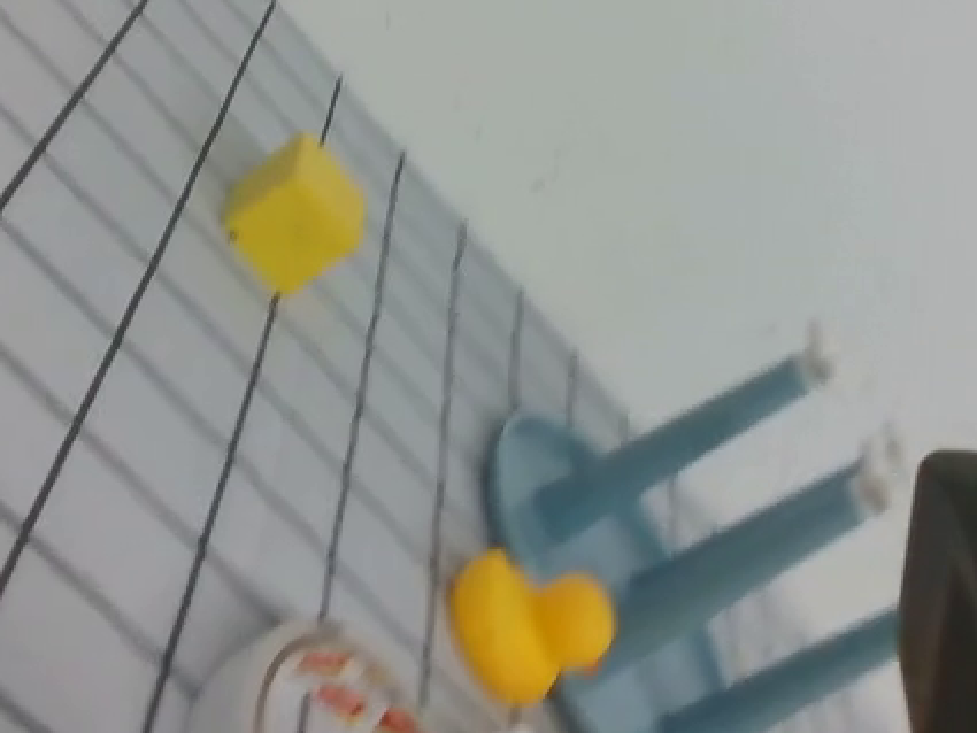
With left and right reversed by mistake, which of the yellow duck or the yellow cube located at [295, 212] would be picked as 'the one on the left'?
Answer: the yellow duck
In the camera image, the yellow duck is absent from which side of the yellow cube located at [295, 212]: left or right?
Answer: left
